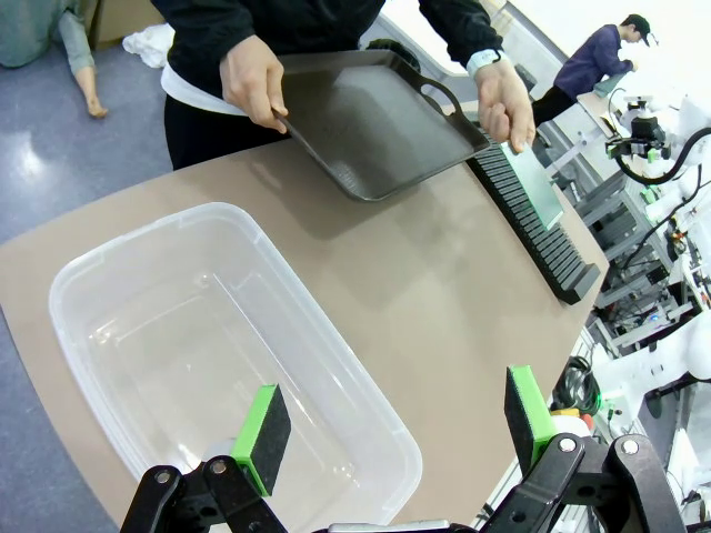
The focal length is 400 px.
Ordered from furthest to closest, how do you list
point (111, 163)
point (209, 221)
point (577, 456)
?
point (111, 163), point (209, 221), point (577, 456)

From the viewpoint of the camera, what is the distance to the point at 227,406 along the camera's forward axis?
41.4 centimetres

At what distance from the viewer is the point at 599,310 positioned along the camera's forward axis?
290.8 centimetres

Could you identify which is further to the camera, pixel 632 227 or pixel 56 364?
pixel 632 227

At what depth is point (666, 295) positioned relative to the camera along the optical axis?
248.4cm

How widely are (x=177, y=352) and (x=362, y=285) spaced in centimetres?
33.2

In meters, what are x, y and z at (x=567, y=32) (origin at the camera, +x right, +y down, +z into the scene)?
(2.491, -2.742, 3.494)

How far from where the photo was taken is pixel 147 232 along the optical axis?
0.340 meters

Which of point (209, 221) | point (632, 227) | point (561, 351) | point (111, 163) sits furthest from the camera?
point (632, 227)

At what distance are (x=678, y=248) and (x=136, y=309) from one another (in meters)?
3.349

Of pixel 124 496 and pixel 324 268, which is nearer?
pixel 124 496

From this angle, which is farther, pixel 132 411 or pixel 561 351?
pixel 561 351

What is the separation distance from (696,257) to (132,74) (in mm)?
3807

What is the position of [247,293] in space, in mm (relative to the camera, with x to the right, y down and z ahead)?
(-118, 22, 469)

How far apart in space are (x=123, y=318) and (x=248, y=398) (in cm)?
16.5

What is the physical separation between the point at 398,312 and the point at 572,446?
592 mm

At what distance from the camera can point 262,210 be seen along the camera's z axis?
59.7 centimetres

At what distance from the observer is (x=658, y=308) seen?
2.484 metres

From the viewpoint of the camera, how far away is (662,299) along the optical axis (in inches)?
98.40

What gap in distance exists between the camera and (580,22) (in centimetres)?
333.3

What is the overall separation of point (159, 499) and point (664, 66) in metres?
4.884

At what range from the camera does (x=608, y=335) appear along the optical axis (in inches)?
110.30

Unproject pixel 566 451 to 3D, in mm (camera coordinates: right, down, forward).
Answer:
(57, 46, 88)
